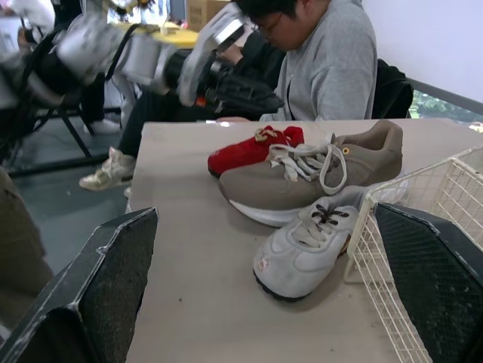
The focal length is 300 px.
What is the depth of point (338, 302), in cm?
26.7
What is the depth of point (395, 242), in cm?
8.9
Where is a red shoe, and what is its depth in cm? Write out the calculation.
Location: (250, 151)
Endpoints: (208, 168), (300, 127)
Span in pixels = √((300 - 208)² + (168 - 127)²) = 101 px
Real span ≈ 15.4 cm
Depth = focal length · real span / span in pixels = 300 · 15.4 / 101 = 45.7 cm
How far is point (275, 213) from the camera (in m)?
0.343
